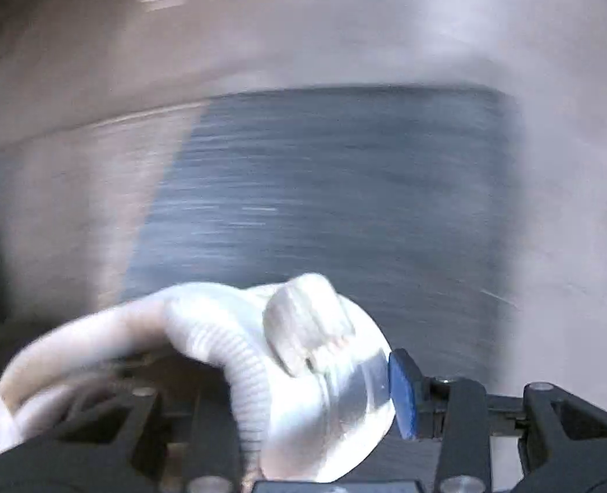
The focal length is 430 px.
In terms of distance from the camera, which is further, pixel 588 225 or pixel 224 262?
pixel 224 262

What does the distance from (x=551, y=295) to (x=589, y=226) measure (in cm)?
4.7

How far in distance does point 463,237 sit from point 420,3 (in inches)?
7.05

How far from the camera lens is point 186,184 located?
31.8 centimetres

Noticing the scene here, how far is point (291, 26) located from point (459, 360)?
27.2 centimetres

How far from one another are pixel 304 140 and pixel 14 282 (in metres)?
0.36

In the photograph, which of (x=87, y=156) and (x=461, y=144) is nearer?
(x=461, y=144)

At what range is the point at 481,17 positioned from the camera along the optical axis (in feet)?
0.84

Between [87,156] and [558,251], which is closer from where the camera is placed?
[558,251]

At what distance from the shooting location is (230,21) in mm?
344

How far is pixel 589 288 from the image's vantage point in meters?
0.20

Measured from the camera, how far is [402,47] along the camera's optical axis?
10.76 inches

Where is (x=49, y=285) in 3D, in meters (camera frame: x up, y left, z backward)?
(-0.035, 0.250, -0.372)

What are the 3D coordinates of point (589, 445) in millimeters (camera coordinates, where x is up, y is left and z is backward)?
(-33, -47, -55)

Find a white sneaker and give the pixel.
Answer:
(273, 383)

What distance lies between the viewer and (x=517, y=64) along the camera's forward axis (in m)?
0.24

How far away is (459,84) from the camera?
0.25 meters

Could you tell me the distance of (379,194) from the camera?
0.26 metres
